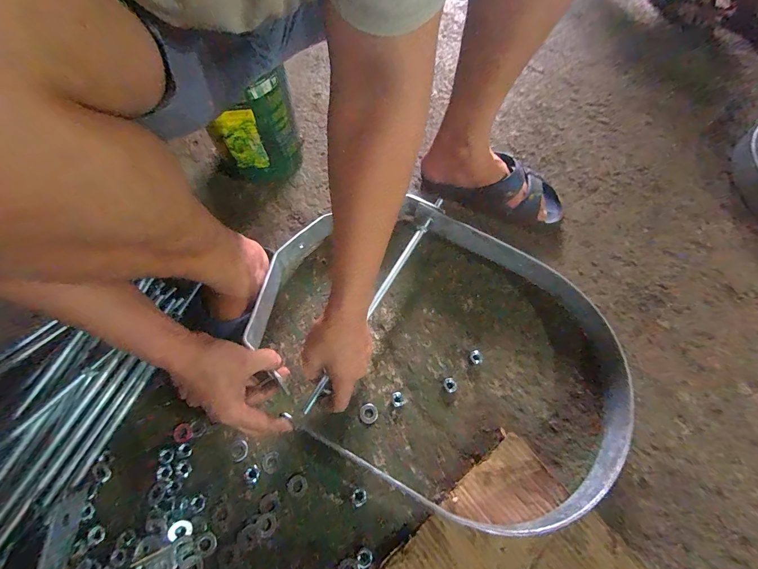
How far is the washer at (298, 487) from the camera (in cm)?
43.7
